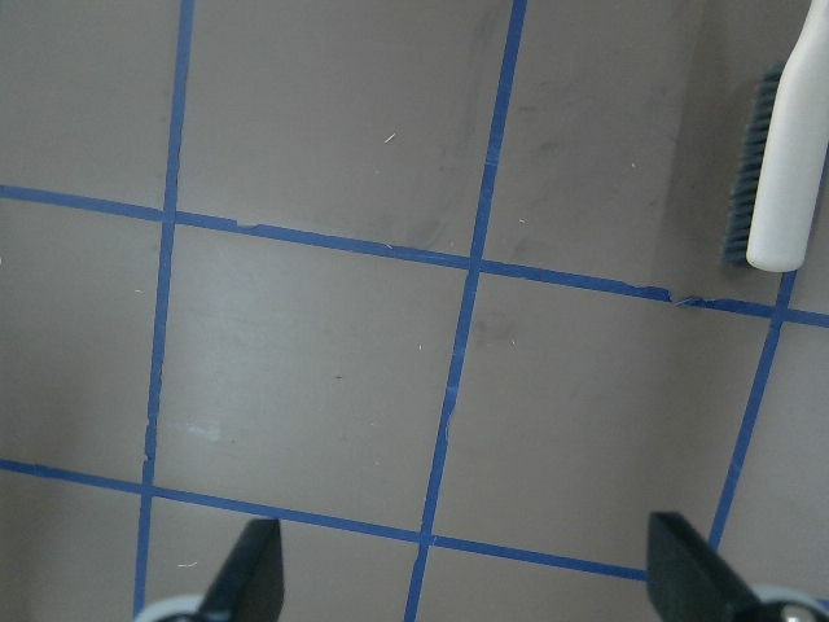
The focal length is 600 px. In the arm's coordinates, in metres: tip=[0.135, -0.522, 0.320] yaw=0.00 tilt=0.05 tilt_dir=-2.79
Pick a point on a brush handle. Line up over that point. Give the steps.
Brush handle: at (798, 130)
Where the gripper would land: (454, 335)
Error right in the image ≈ 0.220 m
Error up in the image ≈ 0.140 m
Image right, in the arm's axes = (cos(yaw), sin(yaw)) = (cos(0.00), sin(0.00)) = (1.000, 0.000)
Image up, in the arm's axes = (-sin(yaw), cos(yaw)) = (0.000, 1.000)
Move = error right × image right + error up × image up = 0.220 × (1.000, 0.000) + 0.140 × (0.000, 1.000) = (0.220, 0.140) m
Target = tip + move = (0.135, -0.522) + (0.220, 0.140) = (0.355, -0.382) m
Length of the move = √(0.220² + 0.140²) = 0.261 m
Lined up before moving (within 0.02 m)? 0.261 ≥ 0.02, so no
